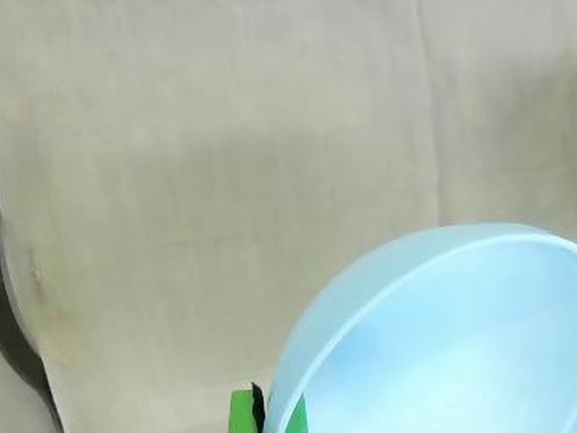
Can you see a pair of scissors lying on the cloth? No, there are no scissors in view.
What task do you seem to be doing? You seem to be picking up or moving a light blue bowl by its rim.
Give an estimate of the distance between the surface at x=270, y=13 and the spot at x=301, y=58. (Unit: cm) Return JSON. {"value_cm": 2.3}
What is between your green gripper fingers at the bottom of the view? The rim of the light blue bowl is between the green gripper fingers.
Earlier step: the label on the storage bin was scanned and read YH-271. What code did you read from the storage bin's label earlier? YH-271
